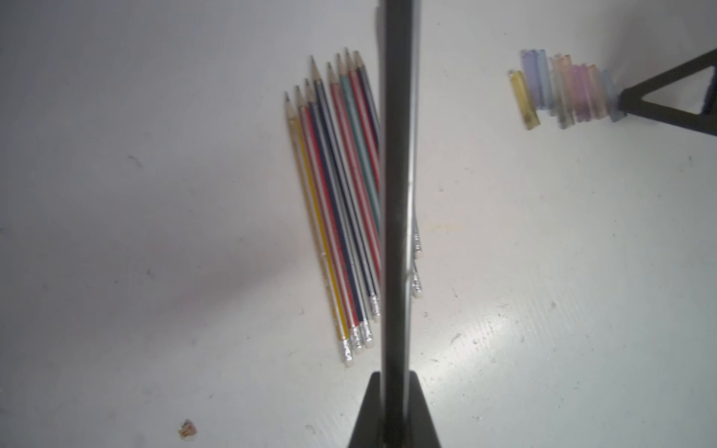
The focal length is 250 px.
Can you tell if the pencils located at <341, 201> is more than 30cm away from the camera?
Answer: nope
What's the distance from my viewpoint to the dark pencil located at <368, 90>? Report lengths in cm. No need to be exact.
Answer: 20
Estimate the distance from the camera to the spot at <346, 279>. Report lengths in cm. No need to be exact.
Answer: 19
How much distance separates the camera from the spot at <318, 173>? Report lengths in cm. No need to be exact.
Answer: 19
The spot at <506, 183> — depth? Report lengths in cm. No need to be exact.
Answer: 23
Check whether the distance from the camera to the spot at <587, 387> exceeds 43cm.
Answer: nope
